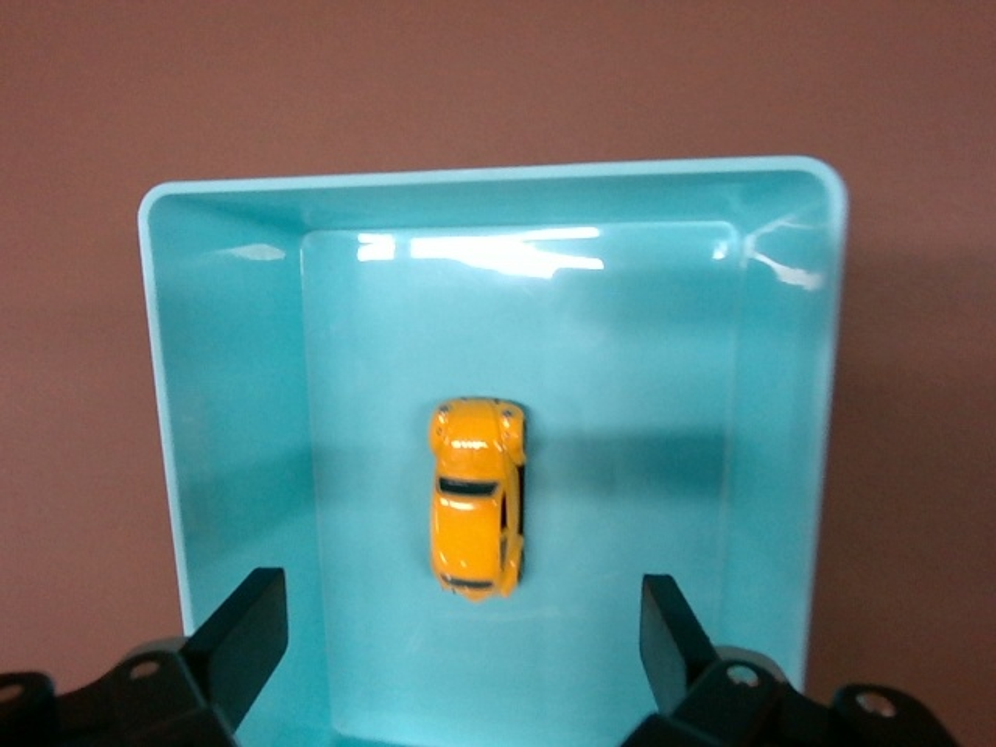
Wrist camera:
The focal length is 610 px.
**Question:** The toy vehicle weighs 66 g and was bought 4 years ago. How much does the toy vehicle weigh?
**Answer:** The toy vehicle weighs 66 g.

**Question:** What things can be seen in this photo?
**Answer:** A yellow-orange toy car, a light blue bin, a brown surface and two black gripper fingers are in view.

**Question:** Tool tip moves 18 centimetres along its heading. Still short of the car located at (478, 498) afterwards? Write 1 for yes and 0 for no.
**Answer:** 0

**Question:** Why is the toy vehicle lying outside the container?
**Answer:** It isn't outside; the toy vehicle is inside the container.

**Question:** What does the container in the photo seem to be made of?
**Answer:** It seems to be made of smooth, shiny plastic.

